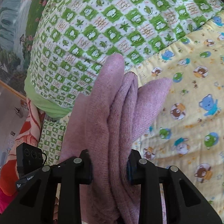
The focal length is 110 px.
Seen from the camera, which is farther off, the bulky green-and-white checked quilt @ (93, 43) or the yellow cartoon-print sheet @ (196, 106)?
The bulky green-and-white checked quilt.
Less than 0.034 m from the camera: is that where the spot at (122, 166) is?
No.
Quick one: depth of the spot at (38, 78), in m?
Approx. 0.397 m.
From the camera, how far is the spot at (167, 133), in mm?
Approx. 171 mm.
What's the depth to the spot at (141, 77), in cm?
Approx. 26.0 cm.
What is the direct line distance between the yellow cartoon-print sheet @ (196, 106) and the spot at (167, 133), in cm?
Approx. 7.1 cm.
